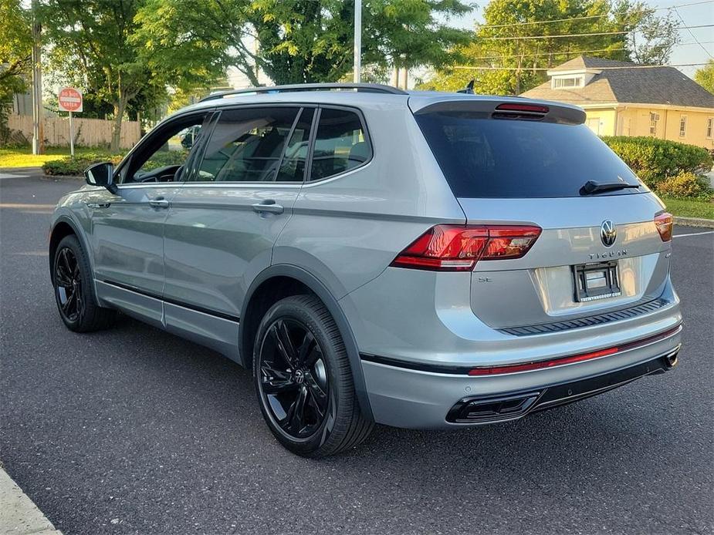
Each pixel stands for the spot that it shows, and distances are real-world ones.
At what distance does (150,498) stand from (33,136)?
115 ft

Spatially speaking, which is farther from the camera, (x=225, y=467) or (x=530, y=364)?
(x=225, y=467)

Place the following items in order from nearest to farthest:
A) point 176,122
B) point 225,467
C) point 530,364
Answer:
point 530,364 < point 225,467 < point 176,122

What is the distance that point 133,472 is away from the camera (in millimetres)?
3334

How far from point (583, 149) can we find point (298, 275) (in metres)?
1.56

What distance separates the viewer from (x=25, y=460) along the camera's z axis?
3438mm

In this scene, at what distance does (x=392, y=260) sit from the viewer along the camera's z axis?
9.69 ft

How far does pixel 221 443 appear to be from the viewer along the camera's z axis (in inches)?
145

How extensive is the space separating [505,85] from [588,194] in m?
59.4

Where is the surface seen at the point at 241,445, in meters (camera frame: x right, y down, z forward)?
(-0.60, 0.93, 3.68)

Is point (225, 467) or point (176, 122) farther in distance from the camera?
point (176, 122)

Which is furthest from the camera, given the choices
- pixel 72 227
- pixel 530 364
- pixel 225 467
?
pixel 72 227

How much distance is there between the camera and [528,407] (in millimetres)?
2939

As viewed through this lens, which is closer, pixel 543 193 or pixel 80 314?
pixel 543 193

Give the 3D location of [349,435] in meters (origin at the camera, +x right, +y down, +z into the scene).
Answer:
(-0.04, 0.79, 3.31)

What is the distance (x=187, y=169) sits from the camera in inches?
175

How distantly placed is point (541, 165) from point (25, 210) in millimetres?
13702

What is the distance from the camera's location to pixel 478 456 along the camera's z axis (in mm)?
3602

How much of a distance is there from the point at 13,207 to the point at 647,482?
14667 millimetres

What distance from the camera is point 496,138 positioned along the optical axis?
10.7ft

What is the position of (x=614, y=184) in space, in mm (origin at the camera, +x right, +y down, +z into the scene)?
(1232, -397, 3377)

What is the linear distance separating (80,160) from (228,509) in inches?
948

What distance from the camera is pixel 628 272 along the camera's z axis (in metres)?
3.35
